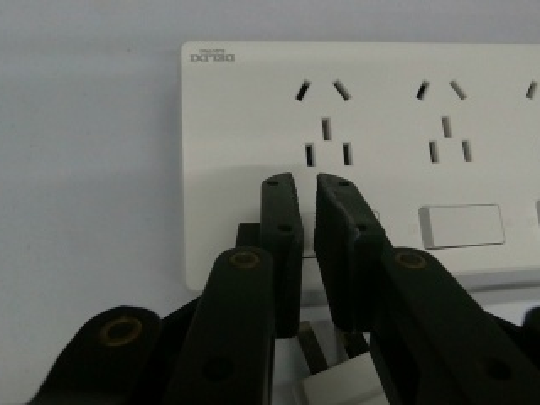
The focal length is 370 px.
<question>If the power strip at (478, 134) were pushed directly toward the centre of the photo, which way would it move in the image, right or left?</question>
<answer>left</answer>
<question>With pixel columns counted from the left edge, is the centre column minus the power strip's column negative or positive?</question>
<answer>negative</answer>
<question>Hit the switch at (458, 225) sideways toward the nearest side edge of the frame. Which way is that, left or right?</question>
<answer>right</answer>
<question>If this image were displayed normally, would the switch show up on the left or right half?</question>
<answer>right</answer>
